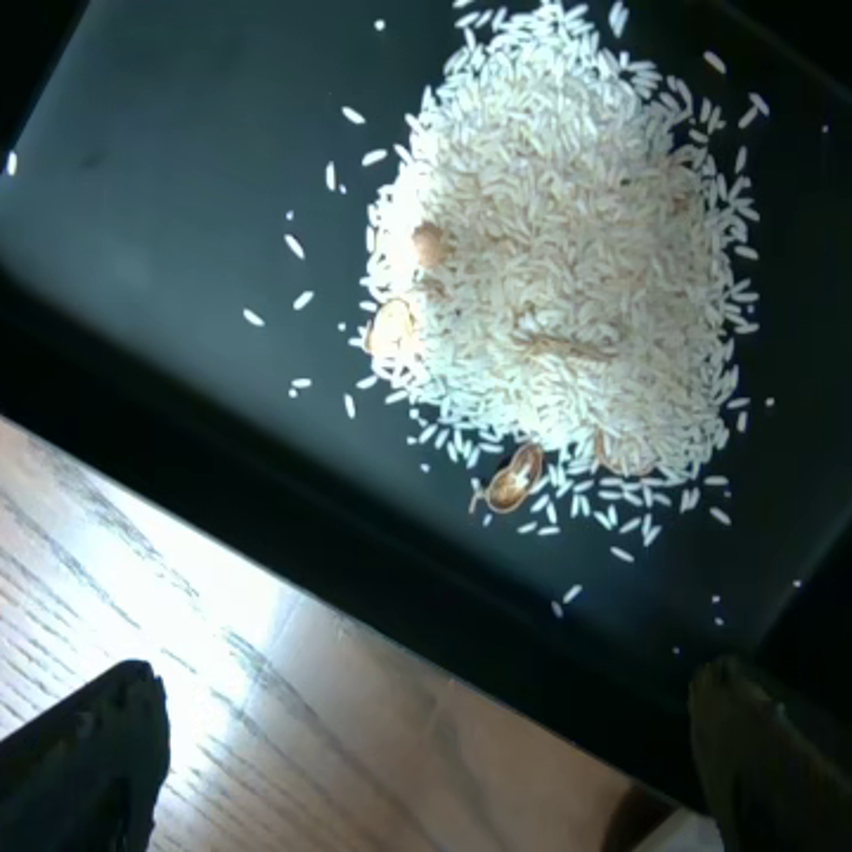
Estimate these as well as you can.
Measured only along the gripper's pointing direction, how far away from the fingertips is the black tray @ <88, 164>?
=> 13.7cm
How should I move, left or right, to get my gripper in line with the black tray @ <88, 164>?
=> left
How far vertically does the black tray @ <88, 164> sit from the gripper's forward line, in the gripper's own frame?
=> up 4.6cm
